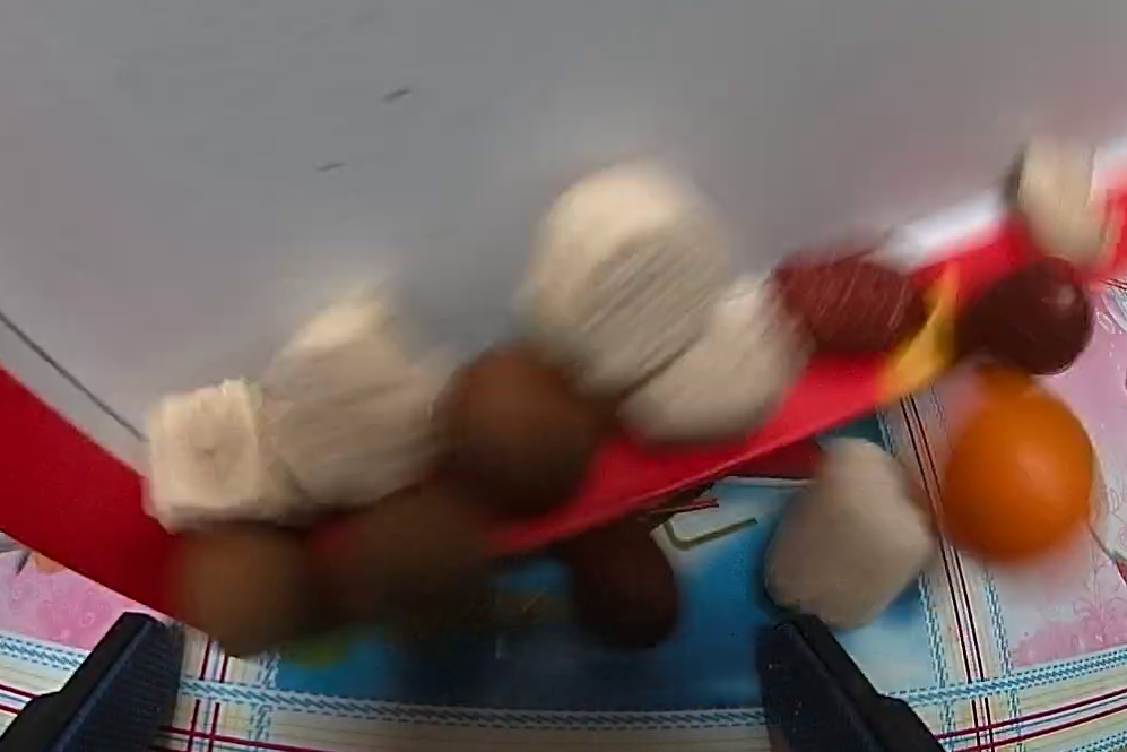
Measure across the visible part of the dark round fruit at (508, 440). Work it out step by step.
Real size ≈ 1.7 cm
Edges: (468, 487), (564, 378)
Size in pixels = √((564 − 468)² + (487 − 378)²) = 145 px
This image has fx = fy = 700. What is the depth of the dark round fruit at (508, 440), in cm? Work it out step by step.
Distance = focal length × real size ÷ size in pixels = 700 × 1.7 ÷ 145 = 8.2 cm
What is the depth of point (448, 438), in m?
0.083
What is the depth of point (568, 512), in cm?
8.8
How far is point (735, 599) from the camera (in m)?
0.117
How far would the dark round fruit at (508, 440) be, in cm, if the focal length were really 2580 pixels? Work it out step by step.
Distance = focal length × real size ÷ size in pixels = 2580 × 1.7 ÷ 145 = 30.2 cm
